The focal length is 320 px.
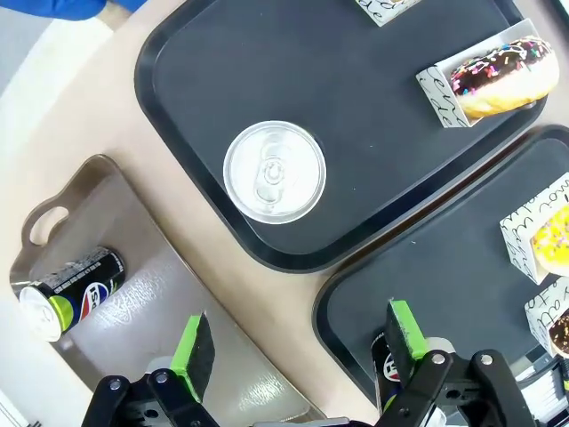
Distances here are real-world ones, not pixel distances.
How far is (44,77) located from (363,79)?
341mm

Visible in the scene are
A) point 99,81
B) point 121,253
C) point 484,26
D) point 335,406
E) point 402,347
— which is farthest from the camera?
point 335,406

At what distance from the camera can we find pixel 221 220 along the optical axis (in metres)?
0.282

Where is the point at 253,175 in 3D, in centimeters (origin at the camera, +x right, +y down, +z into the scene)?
(-1.5, -2.1, 15.6)

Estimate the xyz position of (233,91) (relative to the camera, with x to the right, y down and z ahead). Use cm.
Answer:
(-4.3, -10.7, 25.6)

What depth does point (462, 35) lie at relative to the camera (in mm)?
219

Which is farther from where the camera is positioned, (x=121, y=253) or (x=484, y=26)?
(x=121, y=253)

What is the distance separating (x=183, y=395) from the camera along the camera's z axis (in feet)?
0.282

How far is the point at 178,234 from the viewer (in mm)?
297

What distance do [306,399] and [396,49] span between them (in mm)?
372

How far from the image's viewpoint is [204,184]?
27.5cm

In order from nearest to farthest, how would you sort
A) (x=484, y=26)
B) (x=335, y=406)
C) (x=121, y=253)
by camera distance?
(x=484, y=26) < (x=121, y=253) < (x=335, y=406)

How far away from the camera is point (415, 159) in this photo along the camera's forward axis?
0.254 metres

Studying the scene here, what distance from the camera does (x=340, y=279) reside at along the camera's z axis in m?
0.288

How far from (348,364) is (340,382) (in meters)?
0.035

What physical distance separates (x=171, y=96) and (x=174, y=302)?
0.204 m

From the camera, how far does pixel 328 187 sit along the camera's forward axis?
10.60 inches

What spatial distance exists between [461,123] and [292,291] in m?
0.207

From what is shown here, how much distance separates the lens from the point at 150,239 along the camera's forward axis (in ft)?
0.985

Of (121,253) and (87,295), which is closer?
(87,295)

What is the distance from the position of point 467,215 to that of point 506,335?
0.165m

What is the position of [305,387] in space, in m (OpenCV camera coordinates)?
(0.024, 0.192, 0.332)

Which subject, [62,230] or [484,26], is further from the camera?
[62,230]
